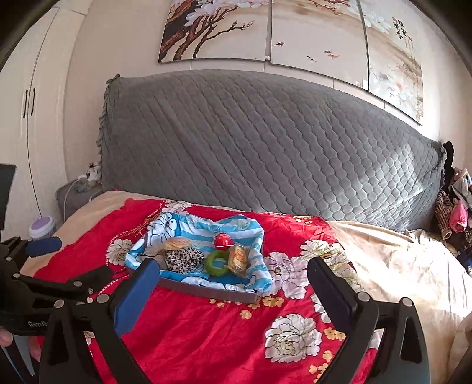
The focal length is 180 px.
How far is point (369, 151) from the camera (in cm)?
62.7
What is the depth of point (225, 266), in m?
0.400
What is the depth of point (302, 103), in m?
0.611
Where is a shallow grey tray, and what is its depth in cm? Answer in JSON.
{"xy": [206, 291], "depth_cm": 33.3}
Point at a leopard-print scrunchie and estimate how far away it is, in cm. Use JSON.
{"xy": [184, 258], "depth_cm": 37.9}
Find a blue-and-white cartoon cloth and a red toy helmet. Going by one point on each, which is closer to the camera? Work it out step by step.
Blue-and-white cartoon cloth: at (192, 226), depth: about 53.0 cm
Red toy helmet: at (224, 240), depth: about 45.3 cm
Comparison: 45.3 < 53.0
Answer: red toy helmet
